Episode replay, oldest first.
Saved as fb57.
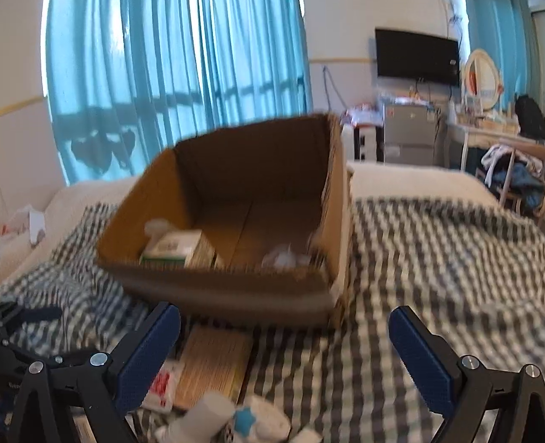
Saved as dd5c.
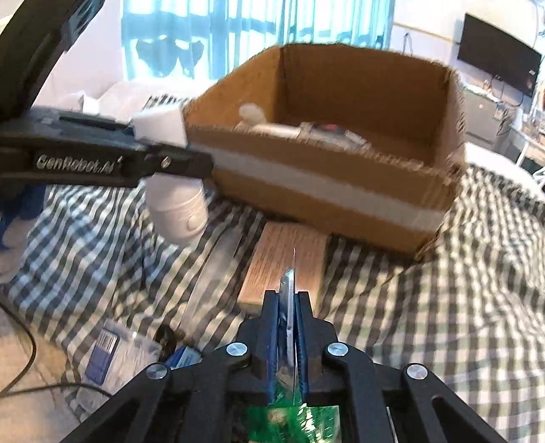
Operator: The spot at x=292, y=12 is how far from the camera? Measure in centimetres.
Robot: 164.9 cm.
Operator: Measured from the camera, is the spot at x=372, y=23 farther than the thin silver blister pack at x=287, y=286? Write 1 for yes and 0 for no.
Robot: 1
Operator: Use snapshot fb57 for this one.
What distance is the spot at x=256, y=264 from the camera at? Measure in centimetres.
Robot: 35.2 cm.
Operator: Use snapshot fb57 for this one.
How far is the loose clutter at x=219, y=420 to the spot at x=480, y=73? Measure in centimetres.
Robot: 242.9 cm.
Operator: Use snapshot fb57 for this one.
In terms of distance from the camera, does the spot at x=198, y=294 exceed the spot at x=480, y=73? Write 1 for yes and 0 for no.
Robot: 0
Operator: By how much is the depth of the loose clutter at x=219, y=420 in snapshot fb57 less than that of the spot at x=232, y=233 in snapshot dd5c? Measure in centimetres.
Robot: 11.2 cm.
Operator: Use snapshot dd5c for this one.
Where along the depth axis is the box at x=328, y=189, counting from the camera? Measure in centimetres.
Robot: 20.2 cm.
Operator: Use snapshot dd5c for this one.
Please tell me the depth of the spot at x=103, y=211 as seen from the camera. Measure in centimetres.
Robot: 27.4 cm.
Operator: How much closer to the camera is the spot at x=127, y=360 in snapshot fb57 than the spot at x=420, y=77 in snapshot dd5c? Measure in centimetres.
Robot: 19.2 cm.
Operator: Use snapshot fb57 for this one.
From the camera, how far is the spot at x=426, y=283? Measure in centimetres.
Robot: 24.3 cm.
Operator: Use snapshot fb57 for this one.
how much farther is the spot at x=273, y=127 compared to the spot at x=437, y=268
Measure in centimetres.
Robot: 5.8 cm.
